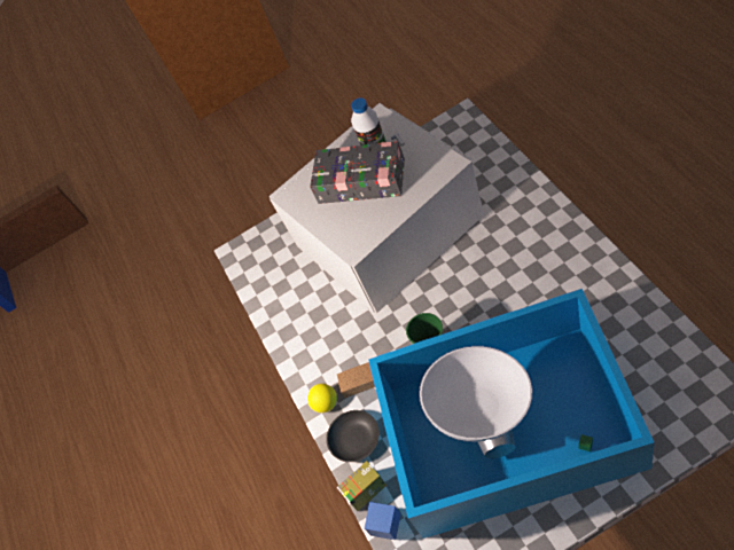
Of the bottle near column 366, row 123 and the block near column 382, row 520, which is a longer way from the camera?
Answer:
I think the bottle.
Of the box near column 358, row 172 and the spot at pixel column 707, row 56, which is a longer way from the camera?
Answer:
I think the spot at pixel column 707, row 56.
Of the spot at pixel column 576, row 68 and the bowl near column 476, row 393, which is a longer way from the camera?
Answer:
I think the spot at pixel column 576, row 68.
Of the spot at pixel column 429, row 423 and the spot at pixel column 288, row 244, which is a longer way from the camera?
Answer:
I think the spot at pixel column 288, row 244.
